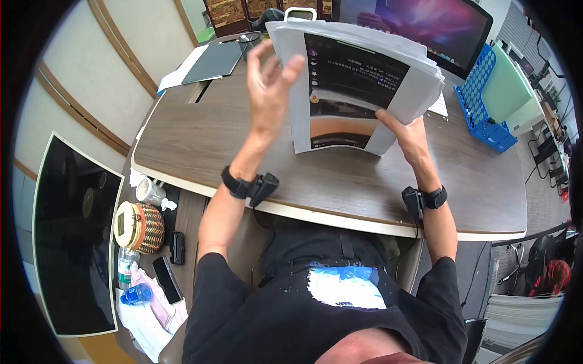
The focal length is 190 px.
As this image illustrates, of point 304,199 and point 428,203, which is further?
point 304,199

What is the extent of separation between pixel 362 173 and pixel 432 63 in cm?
31.3

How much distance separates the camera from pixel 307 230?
44.2cm

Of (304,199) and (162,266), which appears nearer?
(304,199)

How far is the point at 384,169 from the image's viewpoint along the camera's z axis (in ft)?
1.397

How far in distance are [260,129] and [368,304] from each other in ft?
1.089

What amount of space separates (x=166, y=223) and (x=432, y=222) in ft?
2.521

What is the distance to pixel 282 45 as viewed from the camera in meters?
0.211

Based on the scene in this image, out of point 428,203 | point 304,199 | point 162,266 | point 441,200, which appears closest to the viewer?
point 441,200

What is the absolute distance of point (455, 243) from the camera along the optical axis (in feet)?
0.968

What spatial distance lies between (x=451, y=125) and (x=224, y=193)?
713 millimetres

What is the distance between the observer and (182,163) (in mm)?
456

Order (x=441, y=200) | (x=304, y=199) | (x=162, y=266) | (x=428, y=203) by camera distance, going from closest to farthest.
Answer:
(x=441, y=200) → (x=428, y=203) → (x=304, y=199) → (x=162, y=266)

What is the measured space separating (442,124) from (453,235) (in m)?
0.387

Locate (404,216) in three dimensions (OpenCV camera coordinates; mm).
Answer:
(248, 72, 381)

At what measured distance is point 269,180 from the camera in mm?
328

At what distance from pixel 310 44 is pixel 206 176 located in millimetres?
380

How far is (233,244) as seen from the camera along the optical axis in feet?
1.635

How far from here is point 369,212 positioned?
15.31 inches

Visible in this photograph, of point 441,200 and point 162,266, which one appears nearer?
point 441,200

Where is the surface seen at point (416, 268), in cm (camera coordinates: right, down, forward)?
(36.0, 25.6, 44.6)

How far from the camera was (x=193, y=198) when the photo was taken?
1.808 ft

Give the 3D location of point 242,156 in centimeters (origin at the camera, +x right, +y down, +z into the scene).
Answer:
(-8.6, -4.4, 27.3)
